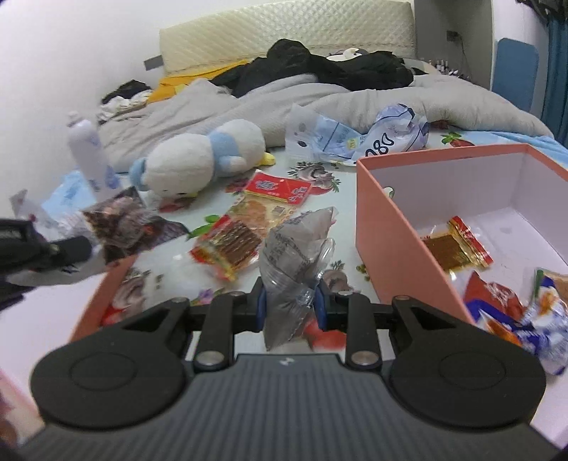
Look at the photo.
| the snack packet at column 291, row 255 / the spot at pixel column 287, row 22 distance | 1883mm |
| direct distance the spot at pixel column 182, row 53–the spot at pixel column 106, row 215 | 1885mm |
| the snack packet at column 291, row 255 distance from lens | 123mm |
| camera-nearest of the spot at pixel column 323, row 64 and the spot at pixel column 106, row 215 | the spot at pixel column 106, row 215 |
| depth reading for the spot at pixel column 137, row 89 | 1575mm |
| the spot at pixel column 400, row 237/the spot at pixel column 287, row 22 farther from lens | the spot at pixel column 287, row 22 |
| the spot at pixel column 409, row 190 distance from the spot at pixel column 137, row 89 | 2063mm |
